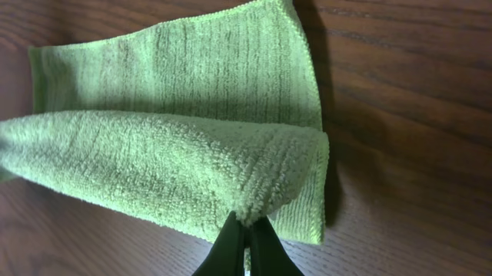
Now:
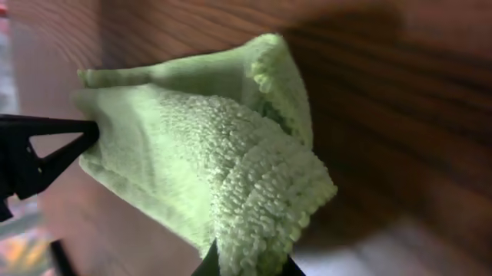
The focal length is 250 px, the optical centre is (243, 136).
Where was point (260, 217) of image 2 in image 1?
moved
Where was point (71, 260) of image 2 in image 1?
out of view
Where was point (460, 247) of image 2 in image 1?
[374, 80]
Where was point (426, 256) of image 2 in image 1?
[358, 94]
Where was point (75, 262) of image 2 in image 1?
out of view
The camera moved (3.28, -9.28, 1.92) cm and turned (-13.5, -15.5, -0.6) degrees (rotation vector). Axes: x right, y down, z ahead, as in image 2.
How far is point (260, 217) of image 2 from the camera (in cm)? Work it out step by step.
Same point in image 1: it moved, so can't triangulate
Depth ≈ 7.8 cm
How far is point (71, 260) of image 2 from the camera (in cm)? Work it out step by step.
Same point in image 1: out of view, so can't triangulate
Depth ≈ 46.1 cm
